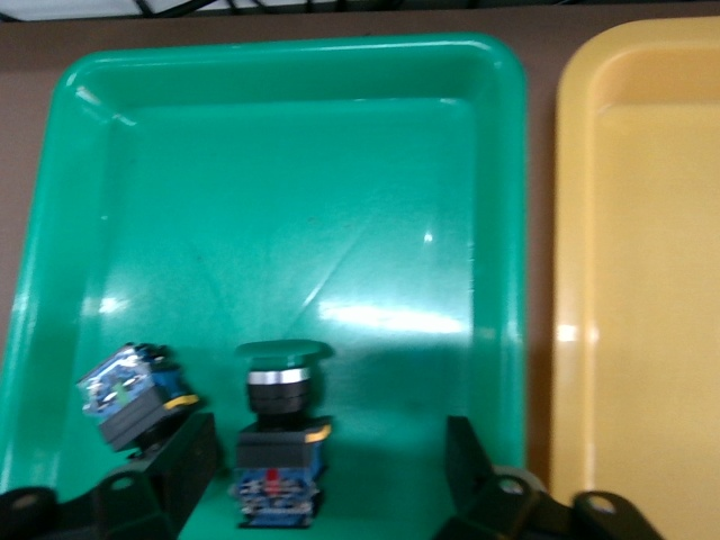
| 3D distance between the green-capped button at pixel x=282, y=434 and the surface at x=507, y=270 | 12.0 cm. |
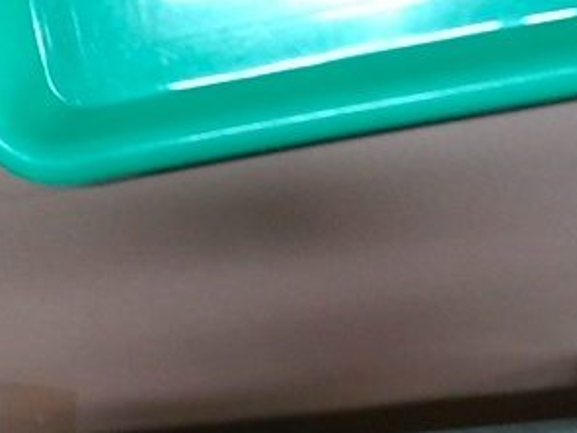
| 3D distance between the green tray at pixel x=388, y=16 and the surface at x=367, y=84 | 2.6 cm. |
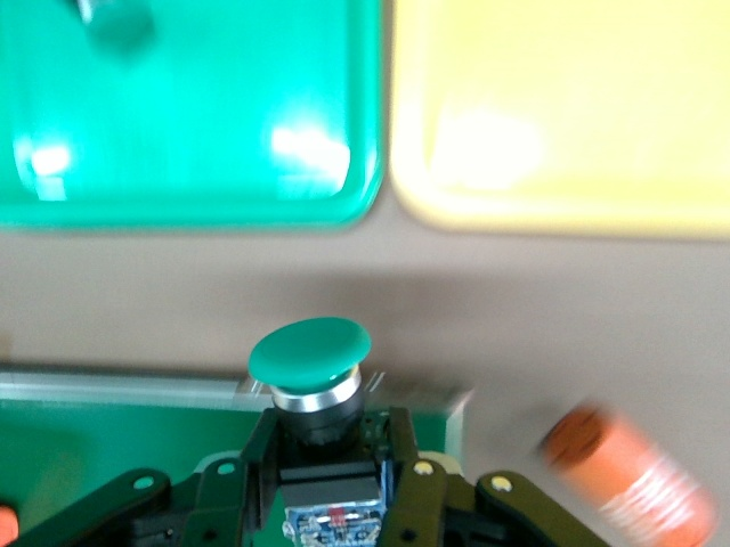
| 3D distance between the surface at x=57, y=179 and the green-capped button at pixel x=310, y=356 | 24.6 cm. |
